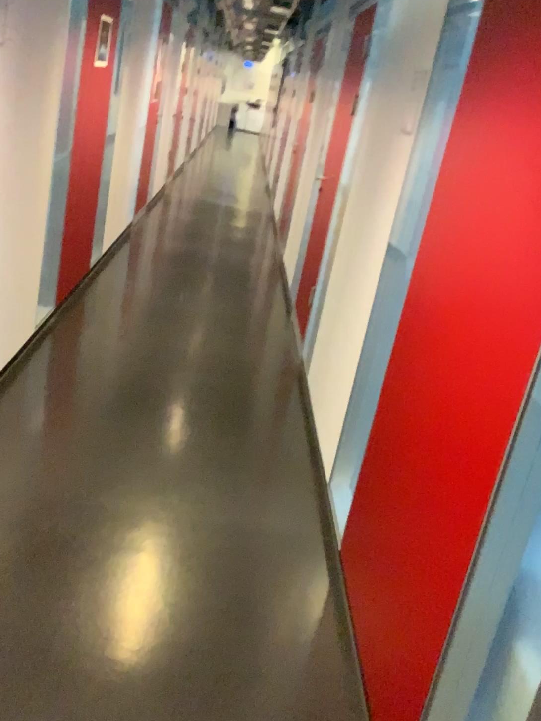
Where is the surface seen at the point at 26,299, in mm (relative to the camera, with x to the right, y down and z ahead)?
(-1259, -316, 4091)

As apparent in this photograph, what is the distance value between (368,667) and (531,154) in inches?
53.7

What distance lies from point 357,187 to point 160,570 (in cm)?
186

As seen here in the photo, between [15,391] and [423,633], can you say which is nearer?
[423,633]

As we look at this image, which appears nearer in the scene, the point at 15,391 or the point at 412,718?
the point at 412,718

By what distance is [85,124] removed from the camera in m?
4.77

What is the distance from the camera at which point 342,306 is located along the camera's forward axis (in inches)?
133

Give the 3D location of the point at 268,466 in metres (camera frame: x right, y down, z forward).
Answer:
(-0.01, 0.47, 3.50)

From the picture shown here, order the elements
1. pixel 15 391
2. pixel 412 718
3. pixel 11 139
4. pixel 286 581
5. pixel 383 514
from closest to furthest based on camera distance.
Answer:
pixel 412 718 < pixel 383 514 < pixel 286 581 < pixel 11 139 < pixel 15 391

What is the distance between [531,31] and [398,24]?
1.60 metres

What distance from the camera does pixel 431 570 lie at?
69.2 inches

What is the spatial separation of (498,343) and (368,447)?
987mm

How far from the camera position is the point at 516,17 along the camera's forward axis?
1.81m

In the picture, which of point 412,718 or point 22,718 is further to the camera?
point 22,718

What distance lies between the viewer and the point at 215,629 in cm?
238

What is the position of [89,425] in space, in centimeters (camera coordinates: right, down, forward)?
(-81, 29, 353)

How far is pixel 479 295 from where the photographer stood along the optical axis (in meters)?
1.74

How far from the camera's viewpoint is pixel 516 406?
1443mm

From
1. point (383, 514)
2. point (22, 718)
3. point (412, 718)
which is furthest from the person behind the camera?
point (383, 514)

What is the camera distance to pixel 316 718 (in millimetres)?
2097

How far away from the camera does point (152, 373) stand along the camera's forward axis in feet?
14.0

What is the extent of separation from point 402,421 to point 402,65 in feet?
4.90

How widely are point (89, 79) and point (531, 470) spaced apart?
13.1 feet
